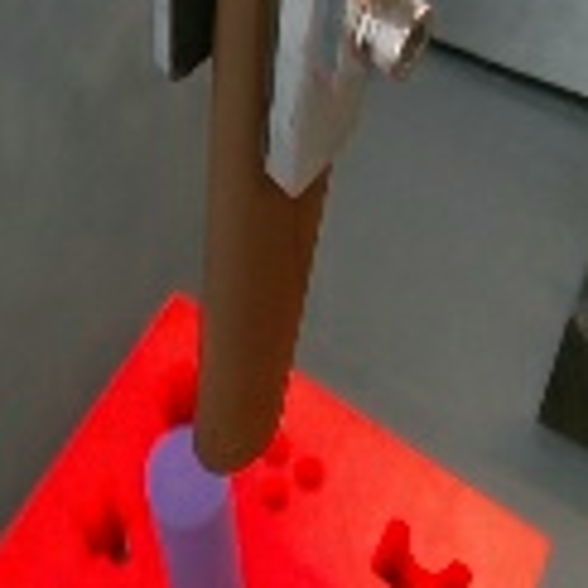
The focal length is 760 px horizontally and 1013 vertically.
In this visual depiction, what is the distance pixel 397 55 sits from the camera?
0.386 feet

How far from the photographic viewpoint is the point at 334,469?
404 mm

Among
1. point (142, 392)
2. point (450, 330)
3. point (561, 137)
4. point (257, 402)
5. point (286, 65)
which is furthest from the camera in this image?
point (561, 137)

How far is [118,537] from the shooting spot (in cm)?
41.3

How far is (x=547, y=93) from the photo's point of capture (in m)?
0.63

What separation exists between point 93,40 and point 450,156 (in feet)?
0.91

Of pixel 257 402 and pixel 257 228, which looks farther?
pixel 257 402

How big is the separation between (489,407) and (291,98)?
383mm

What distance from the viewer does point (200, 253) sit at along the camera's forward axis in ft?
1.68

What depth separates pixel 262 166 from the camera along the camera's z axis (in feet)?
0.50

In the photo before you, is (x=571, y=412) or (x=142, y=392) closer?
(x=142, y=392)

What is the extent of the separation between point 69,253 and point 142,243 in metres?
0.05

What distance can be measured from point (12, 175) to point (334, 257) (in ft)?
0.74

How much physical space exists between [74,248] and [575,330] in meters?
0.29

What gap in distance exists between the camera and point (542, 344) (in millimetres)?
505

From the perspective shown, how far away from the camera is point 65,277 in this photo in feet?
1.47

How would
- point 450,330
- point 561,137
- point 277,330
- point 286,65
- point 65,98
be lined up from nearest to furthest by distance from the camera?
point 286,65 → point 277,330 → point 65,98 → point 450,330 → point 561,137

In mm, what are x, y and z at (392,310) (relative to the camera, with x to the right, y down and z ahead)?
(65, 8, 519)

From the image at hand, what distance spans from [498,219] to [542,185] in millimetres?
43

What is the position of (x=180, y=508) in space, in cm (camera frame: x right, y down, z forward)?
(-4.3, 6.0, 28.2)

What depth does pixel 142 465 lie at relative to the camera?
405mm

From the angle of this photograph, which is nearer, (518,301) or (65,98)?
(65,98)

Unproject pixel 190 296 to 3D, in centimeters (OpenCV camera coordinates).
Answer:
(-7.0, 0.1, 50.6)
